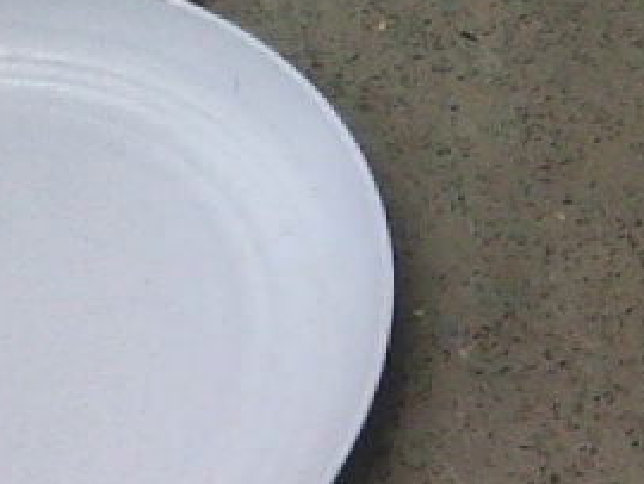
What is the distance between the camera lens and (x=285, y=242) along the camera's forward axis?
0.310 m

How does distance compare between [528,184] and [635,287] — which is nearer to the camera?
[635,287]

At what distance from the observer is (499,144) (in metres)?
0.347

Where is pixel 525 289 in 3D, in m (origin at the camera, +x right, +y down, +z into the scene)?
(0.055, 0.013, 0.313)

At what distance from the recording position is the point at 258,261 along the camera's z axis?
0.310 meters

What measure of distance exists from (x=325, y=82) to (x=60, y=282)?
0.106 m

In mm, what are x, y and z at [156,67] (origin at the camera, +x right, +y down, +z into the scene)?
(-47, -50, 341)

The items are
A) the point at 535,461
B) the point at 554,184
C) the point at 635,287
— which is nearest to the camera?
the point at 535,461

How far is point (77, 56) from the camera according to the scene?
0.347 m

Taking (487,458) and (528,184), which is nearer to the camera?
(487,458)

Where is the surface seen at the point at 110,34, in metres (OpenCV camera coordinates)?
(-0.060, -0.059, 0.344)

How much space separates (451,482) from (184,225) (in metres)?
0.102

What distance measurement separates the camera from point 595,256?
0.319 m

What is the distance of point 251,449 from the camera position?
274 mm

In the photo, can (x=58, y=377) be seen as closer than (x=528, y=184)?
Yes

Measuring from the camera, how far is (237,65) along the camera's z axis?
0.330 meters

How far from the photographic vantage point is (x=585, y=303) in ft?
1.013

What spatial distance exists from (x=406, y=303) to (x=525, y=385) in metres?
0.039

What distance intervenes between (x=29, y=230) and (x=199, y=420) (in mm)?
78

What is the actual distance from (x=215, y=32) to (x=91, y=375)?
0.338ft

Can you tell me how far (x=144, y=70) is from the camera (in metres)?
0.342

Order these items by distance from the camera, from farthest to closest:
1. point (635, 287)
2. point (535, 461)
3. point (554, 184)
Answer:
point (554, 184), point (635, 287), point (535, 461)

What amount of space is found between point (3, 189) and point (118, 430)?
0.086 m
